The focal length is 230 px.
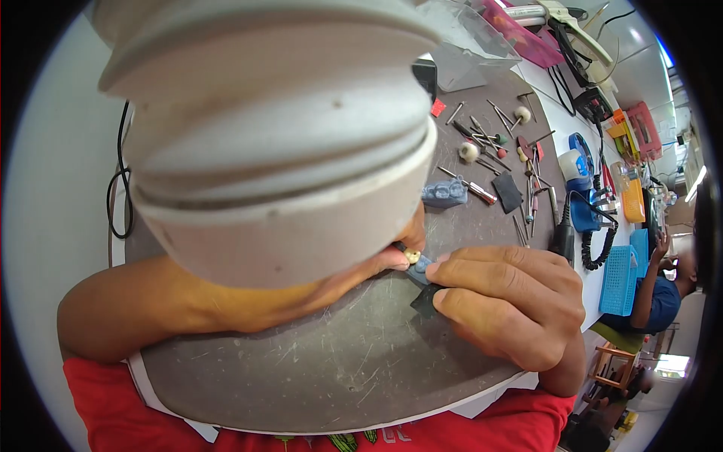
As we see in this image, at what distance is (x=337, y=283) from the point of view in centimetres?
11.7

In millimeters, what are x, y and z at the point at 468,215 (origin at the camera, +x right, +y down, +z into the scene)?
(91, -17, 177)

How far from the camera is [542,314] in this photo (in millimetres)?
81

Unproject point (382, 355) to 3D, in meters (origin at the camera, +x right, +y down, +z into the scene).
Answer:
(0.018, 0.089, 0.156)

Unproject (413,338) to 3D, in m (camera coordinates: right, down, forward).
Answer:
(0.042, 0.079, 0.162)

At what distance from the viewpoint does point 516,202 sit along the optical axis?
0.609 ft

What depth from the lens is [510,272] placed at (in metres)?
0.091

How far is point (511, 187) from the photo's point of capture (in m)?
0.186

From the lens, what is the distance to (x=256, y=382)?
0.449ft

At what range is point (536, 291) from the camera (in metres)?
0.084

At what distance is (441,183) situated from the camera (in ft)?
0.496

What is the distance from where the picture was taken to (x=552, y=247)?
186 mm
